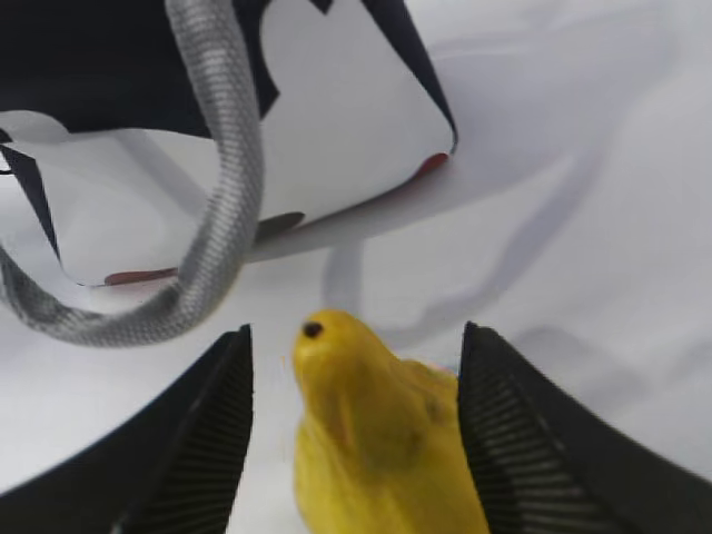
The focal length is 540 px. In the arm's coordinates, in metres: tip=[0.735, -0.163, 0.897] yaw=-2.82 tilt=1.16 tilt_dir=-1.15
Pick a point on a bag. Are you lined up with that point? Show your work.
Bag: pixel (112, 149)
Going straight down, the gripper lands at: (375, 413)
Offset right in the image ≈ -0.101 m
Offset up in the image ≈ 0.120 m
Image right, in the arm's axes = (cos(yaw), sin(yaw)) = (cos(-2.82), sin(-2.82)) = (-0.949, -0.316)
Image up, in the arm's axes = (-sin(yaw), cos(yaw)) = (0.316, -0.949)
Move = offset right × image right + offset up × image up = -0.101 × (-0.949, -0.316) + 0.120 × (0.316, -0.949) = (0.134, -0.082) m
Target = tip + move = (0.735, -0.163) + (0.134, -0.082) = (0.869, -0.245) m
Distance to move = √(0.134² + (-0.082)²) = 0.157 m
Lined up (within 0.02 m)? 0.157 ≥ 0.02, so no
